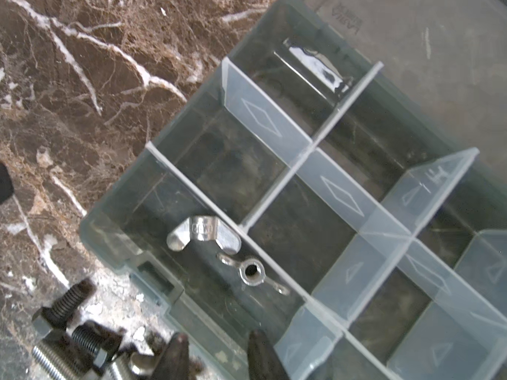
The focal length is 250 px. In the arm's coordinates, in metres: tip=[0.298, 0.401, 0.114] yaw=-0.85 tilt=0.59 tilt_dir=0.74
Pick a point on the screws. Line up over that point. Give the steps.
Screws: at (90, 340)
Going straight down, the gripper lands at: (218, 289)
Gap right in the picture ~ -0.090 m
Gap up in the picture ~ -0.031 m
Picture right, in the arm's axes = (cos(yaw), sin(yaw)) = (cos(-0.85), sin(-0.85)) = (0.660, -0.751)
Picture up, in the arm's axes = (-sin(yaw), cos(yaw)) = (0.751, 0.660)
Move = gap right * picture right + gap up * picture up = -0.090 * (0.660, -0.751) + (-0.031) * (0.751, 0.660) = (-0.083, 0.047) m
Goal = tip + move = (0.298, 0.401) + (-0.083, 0.047) = (0.215, 0.448) m
Length of the move = sqrt((-0.083)**2 + 0.047**2) = 0.095 m
Already lined up (within 0.02 m)? 0.095 >= 0.02, so no
